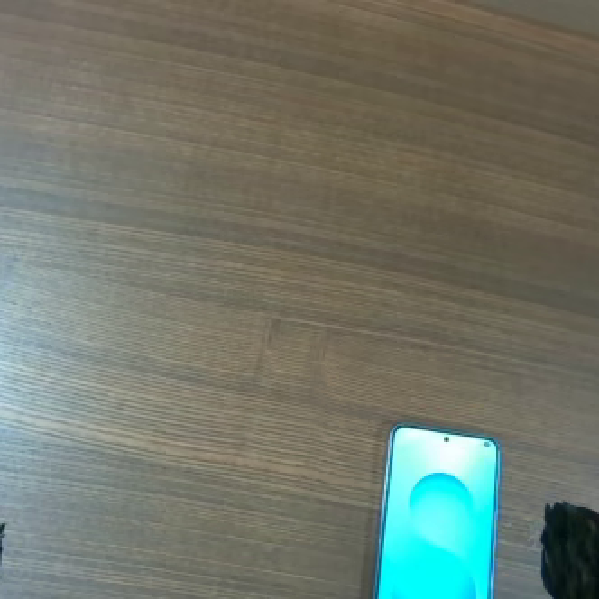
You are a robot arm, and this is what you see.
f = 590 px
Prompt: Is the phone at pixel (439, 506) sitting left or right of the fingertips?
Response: Right for the phone at pixel (439, 506).

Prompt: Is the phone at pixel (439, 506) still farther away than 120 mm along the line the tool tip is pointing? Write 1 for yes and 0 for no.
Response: 1

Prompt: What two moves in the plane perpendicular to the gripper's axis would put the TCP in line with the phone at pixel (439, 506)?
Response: You'd move 95 mm to the right and 181 mm down.

